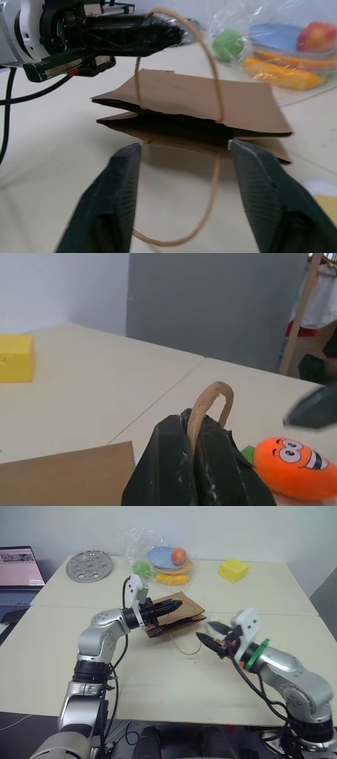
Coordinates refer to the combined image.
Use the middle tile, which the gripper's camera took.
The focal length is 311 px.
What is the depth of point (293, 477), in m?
0.298
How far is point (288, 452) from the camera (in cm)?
31.6
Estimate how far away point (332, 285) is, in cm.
137.7
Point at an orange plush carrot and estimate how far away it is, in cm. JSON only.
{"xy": [302, 469], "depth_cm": 29.8}
